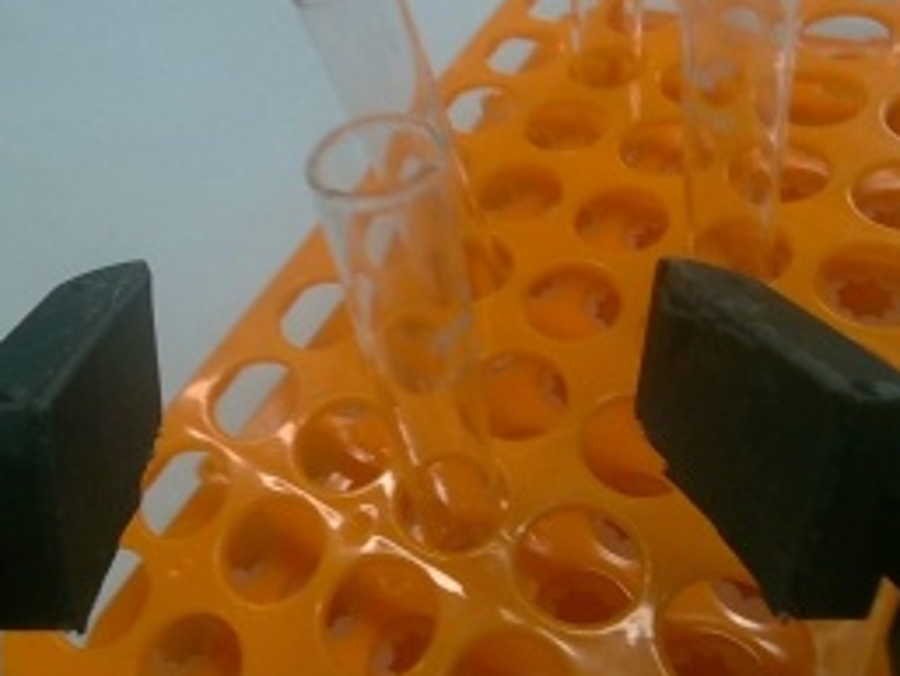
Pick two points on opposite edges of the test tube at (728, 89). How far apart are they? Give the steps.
Real size: about 1.5 cm
Edges: (684, 89), (789, 89)
Apparent size = 789 - 684 = 105 px
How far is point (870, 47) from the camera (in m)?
0.163
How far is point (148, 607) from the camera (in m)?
0.129
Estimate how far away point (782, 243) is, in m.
0.142
